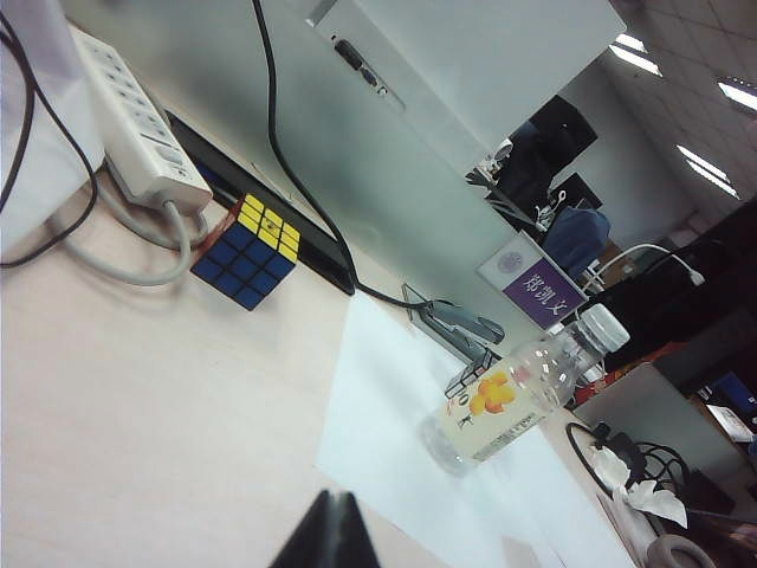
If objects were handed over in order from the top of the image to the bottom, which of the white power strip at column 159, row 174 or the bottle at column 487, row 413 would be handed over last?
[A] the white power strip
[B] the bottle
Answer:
[B]
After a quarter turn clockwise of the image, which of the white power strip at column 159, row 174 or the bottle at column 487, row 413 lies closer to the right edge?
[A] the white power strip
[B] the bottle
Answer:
[A]
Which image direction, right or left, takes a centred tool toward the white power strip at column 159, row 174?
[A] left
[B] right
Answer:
[A]
